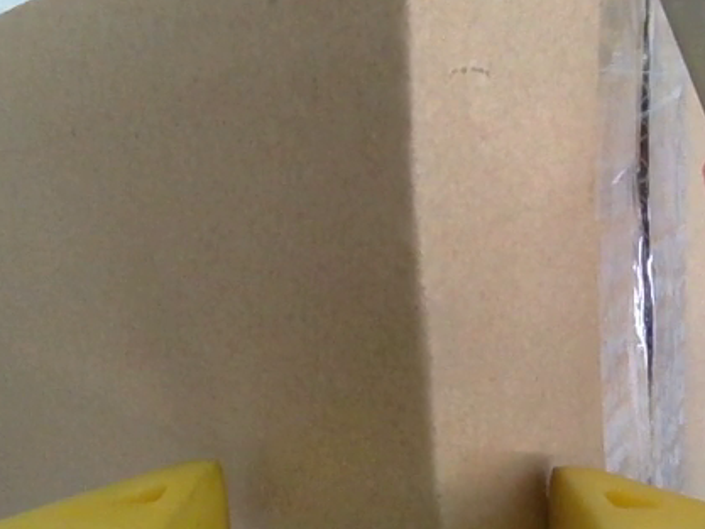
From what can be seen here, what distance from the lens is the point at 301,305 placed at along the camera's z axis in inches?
3.20

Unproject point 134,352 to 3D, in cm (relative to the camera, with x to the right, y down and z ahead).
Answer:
(-3.6, 1.4, 11.1)

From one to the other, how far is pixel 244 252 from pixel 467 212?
3.0 centimetres

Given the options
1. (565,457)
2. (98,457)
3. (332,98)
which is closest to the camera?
(332,98)

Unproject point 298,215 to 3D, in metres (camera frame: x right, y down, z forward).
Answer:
(-0.006, -0.006, 0.079)

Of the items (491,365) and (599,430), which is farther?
(599,430)

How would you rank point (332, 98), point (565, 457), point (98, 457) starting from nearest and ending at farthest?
point (332, 98) < point (565, 457) < point (98, 457)

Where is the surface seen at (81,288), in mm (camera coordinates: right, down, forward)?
(-47, 4, 119)

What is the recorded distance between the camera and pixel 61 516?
7.5cm

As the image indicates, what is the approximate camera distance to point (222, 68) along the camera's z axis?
3.26 inches

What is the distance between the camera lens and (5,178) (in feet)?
0.426

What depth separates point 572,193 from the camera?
8.8 cm

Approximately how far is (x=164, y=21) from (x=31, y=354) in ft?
0.268

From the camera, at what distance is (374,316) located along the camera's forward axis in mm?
75

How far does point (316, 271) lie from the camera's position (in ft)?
0.258

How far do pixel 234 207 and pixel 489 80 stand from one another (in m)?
0.036

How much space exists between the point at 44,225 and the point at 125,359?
0.102 ft

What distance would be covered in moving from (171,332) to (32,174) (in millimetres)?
46

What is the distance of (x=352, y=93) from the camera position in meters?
0.070

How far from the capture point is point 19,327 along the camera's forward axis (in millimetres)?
140

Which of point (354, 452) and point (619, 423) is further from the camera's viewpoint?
point (619, 423)

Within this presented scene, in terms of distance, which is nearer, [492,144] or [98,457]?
[492,144]
